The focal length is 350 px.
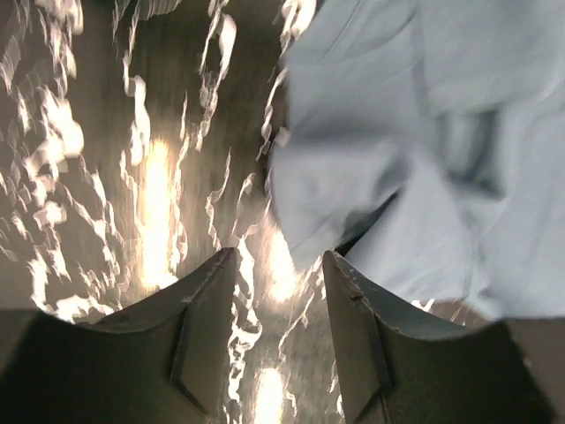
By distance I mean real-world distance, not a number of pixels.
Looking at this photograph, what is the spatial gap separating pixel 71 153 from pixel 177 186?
0.077 m

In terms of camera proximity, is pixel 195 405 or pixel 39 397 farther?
pixel 195 405

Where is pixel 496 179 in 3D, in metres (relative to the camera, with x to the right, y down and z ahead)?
(0.166, -0.028, 0.266)

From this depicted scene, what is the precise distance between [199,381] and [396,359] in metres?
0.056

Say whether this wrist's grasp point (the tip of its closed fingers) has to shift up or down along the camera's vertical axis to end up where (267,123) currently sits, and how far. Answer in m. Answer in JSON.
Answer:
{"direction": "up", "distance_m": 0.088}

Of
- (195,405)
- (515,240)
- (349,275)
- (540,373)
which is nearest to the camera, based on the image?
(540,373)

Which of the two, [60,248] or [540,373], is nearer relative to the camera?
[540,373]

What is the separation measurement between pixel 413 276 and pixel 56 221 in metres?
0.273

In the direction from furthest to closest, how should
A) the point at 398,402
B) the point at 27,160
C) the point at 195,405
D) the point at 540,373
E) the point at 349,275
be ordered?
the point at 27,160, the point at 349,275, the point at 195,405, the point at 398,402, the point at 540,373

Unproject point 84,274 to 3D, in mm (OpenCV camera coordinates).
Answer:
(-158, 47, 269)

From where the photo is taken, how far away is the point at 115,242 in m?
0.266

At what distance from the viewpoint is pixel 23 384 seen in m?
0.035

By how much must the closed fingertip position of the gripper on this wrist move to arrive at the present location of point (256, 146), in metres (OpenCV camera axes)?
(-0.019, -0.071, 0.111)

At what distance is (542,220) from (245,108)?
27.8 cm

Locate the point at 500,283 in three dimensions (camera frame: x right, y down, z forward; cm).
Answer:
(20.2, 6.3, 31.7)

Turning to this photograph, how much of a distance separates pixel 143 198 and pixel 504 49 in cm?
29.8

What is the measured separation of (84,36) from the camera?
0.747 ft

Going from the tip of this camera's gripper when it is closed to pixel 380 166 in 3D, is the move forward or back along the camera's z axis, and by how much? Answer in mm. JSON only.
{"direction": "forward", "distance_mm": 70}

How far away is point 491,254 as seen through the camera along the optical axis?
0.307 metres

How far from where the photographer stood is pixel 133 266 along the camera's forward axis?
0.894 feet

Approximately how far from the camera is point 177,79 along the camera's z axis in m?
0.241

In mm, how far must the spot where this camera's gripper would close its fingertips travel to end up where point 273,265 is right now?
139

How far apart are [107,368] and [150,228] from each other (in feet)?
0.755

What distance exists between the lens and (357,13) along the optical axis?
244 mm

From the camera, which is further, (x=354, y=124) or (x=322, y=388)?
(x=322, y=388)

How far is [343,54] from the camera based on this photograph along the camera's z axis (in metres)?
0.250

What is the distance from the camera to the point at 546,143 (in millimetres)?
287
